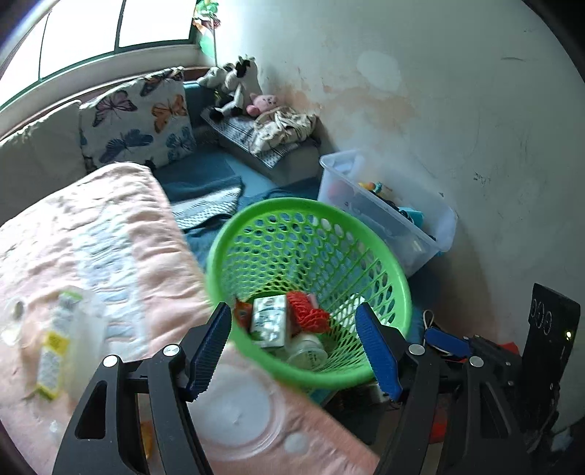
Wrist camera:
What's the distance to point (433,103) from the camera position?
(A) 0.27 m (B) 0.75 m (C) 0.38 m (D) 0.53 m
(D) 0.53 m
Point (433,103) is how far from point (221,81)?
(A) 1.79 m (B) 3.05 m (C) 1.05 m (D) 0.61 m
(C) 1.05 m
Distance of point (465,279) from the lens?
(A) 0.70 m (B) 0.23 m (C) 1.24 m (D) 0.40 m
(A) 0.70 m
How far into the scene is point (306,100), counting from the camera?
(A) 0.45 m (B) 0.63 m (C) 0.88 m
(C) 0.88 m
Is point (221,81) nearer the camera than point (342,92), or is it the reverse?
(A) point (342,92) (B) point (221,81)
(A) point (342,92)
